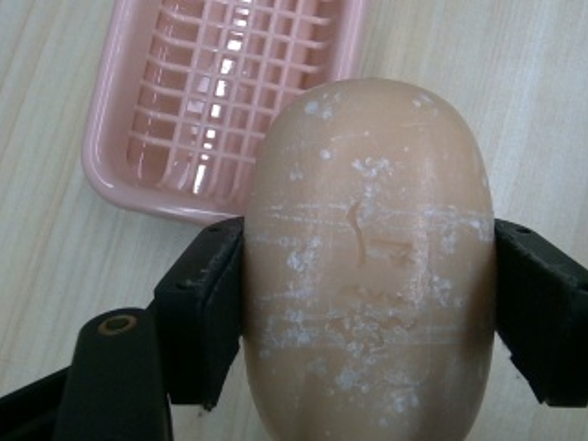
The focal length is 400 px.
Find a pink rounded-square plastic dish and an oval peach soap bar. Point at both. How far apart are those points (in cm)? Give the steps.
Pink rounded-square plastic dish: at (210, 61), depth ≈ 15.6 cm
Oval peach soap bar: at (370, 274), depth ≈ 7.2 cm
Gap across the image ≈ 9.0 cm
Depth gap = 15.6 - 7.2 = 8.4 cm
Distance = √(gap across the image² + depth gap²) = √(9.0² + 8.4²) = 12.3 cm
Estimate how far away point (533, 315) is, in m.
0.08
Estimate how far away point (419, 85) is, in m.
0.17
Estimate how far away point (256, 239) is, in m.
0.08
